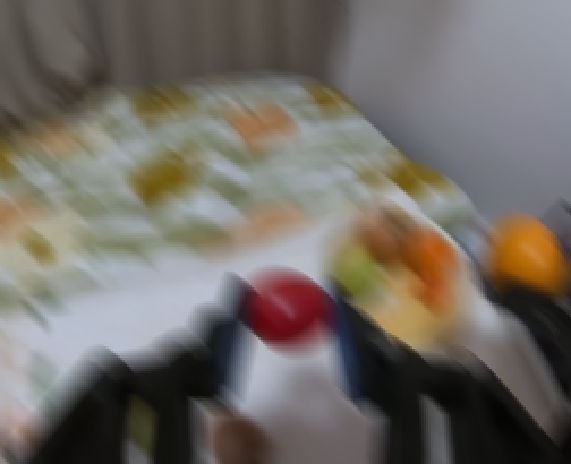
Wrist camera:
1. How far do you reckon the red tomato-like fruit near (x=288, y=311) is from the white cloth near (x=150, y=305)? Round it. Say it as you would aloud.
Twenty-six centimetres.
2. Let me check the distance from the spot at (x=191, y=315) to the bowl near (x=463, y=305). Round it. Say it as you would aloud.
Thirty-two centimetres.
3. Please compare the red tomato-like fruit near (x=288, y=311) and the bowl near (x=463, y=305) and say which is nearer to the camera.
The red tomato-like fruit.
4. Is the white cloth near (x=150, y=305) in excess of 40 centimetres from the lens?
No.
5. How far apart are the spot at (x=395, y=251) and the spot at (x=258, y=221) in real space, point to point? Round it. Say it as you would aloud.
Thirty-five centimetres.
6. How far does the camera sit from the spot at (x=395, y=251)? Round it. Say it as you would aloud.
Thirty-one centimetres.
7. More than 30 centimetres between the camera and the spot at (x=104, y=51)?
Yes.
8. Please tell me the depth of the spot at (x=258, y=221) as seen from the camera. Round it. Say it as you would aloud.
Sixty centimetres.
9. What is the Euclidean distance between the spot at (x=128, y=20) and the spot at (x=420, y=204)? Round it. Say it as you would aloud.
One hundred twenty-four centimetres.
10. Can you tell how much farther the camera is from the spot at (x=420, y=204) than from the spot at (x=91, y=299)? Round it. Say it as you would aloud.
Twenty-eight centimetres.
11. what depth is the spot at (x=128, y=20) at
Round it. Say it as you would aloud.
Seventy-nine centimetres.
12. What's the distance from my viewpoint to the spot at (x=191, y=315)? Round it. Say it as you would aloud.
Thirty centimetres.
